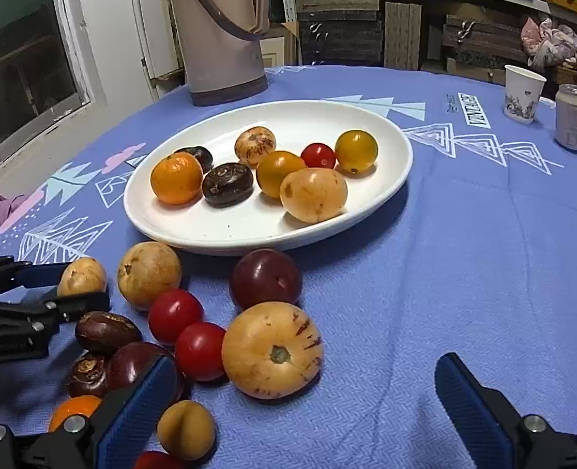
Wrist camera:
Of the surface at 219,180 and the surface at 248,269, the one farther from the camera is the surface at 219,180.
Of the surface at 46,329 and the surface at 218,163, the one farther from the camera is the surface at 218,163.
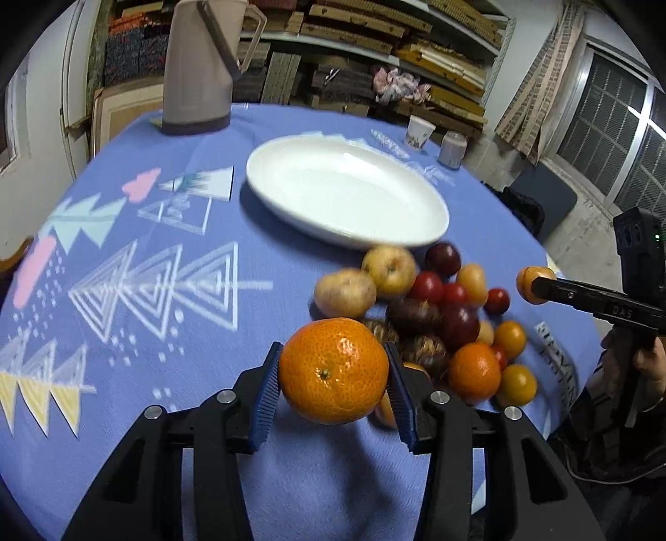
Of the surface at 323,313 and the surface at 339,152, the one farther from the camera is the surface at 339,152.
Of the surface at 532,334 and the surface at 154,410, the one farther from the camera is the surface at 532,334.
